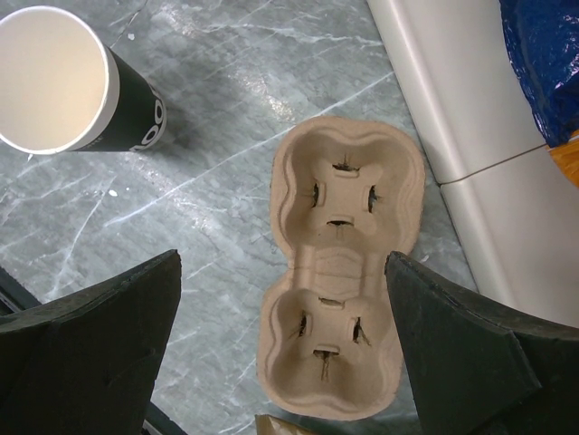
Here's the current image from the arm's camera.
Question: Work out how far left or right the brown pulp cup carrier seen at (348, 177) is from the claw. Use a full sentence.
Answer: The lateral shift required before the jaws line up with the brown pulp cup carrier seen at (348, 177) is 4.6 centimetres right.

Question: In the approach direction, what's the distance between the fingertips and the brown pulp cup carrier seen at (348, 177)? Use a full sentence.
Answer: In the gripper's forward direction, the gap from the tips to the brown pulp cup carrier seen at (348, 177) measures 12.4 centimetres.

